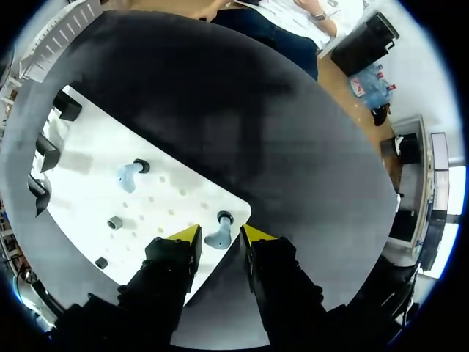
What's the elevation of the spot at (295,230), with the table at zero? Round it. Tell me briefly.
Its height is 0 cm.
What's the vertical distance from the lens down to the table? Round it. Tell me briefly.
The camera is at 13 cm.
